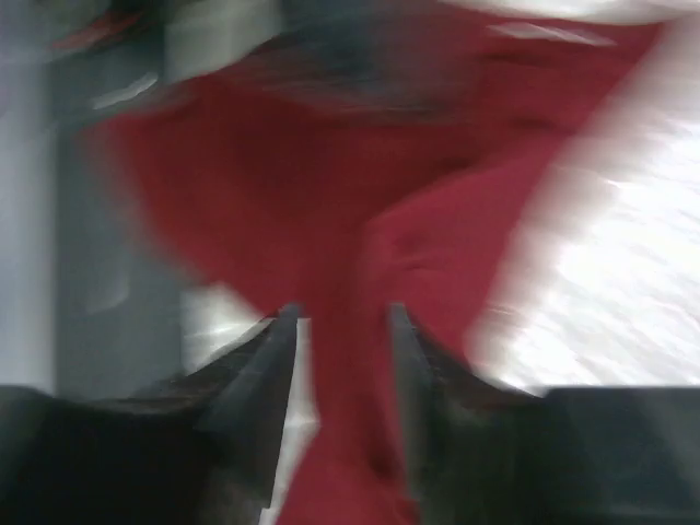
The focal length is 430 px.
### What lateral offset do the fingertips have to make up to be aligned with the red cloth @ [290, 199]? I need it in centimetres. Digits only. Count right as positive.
-5.3

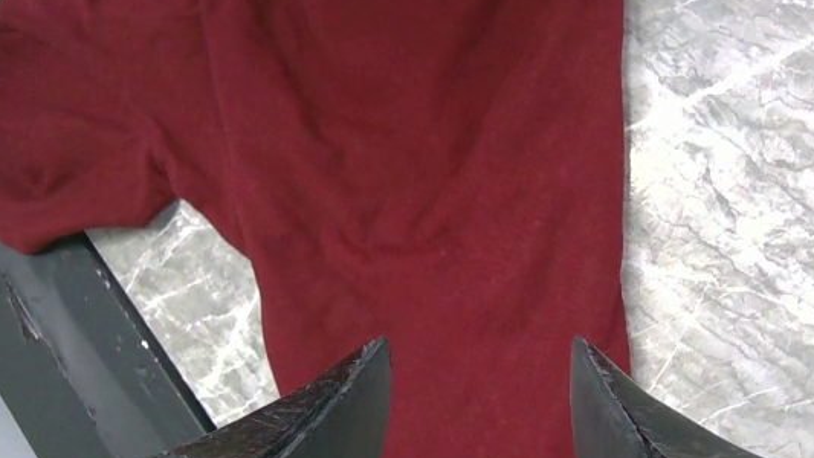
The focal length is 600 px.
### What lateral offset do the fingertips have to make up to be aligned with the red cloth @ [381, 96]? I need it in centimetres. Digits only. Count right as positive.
-6.3

